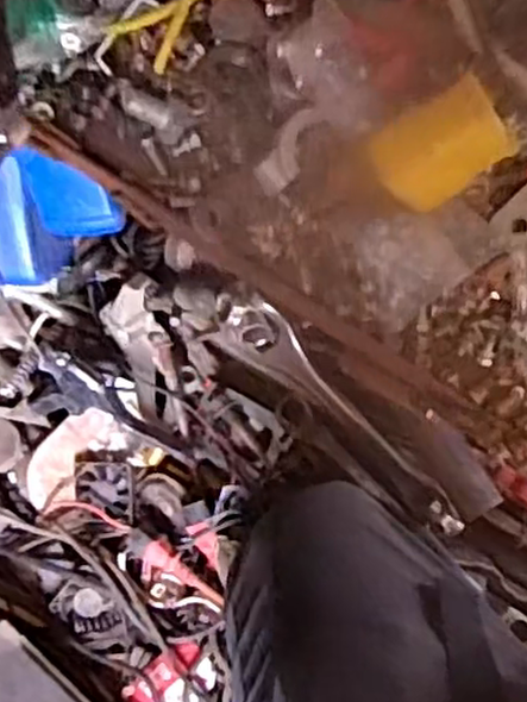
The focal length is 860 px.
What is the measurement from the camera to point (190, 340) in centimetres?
72.1

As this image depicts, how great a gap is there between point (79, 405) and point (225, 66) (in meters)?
0.391

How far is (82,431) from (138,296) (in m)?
0.128

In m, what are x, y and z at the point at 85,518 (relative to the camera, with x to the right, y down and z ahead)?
(-0.148, 0.140, 0.718)

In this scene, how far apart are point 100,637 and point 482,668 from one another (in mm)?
348

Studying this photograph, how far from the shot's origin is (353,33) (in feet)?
1.069

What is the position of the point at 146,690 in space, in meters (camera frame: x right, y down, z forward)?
(-0.096, 0.275, 0.674)

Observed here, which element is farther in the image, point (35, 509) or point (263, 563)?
point (35, 509)

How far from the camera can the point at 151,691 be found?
672 mm

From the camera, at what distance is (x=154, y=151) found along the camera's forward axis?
357 mm

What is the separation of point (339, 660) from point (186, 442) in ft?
0.922

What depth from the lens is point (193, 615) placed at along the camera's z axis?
0.681 metres

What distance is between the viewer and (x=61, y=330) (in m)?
0.766

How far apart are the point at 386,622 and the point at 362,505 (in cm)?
10.6

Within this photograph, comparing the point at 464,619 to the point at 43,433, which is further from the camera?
the point at 43,433

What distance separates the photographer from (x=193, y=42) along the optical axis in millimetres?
356

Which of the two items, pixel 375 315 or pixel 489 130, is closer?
pixel 489 130

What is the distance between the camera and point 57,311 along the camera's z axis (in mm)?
752

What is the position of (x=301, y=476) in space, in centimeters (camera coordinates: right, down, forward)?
(3.0, 10.1, 68.2)

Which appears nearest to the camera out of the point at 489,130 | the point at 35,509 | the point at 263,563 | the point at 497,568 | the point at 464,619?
the point at 489,130

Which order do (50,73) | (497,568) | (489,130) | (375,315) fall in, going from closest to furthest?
(489,130) < (375,315) < (50,73) < (497,568)

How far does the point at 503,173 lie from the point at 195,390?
432mm

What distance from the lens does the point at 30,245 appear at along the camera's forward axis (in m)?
0.659
